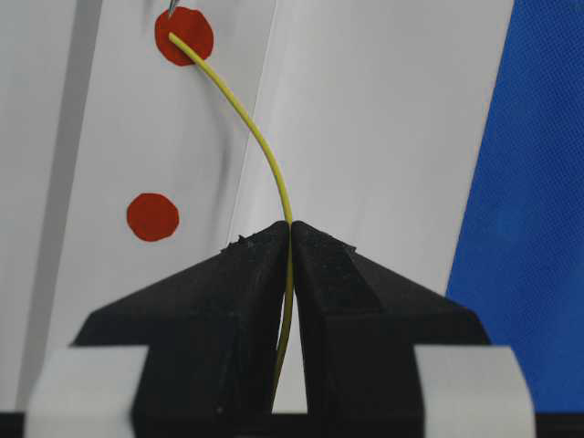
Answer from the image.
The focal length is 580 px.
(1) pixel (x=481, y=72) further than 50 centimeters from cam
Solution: no
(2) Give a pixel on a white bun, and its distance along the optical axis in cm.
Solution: can't see any white bun
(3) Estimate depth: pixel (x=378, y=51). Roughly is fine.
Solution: 21 centimeters
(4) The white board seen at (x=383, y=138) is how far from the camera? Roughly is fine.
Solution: 22 centimeters
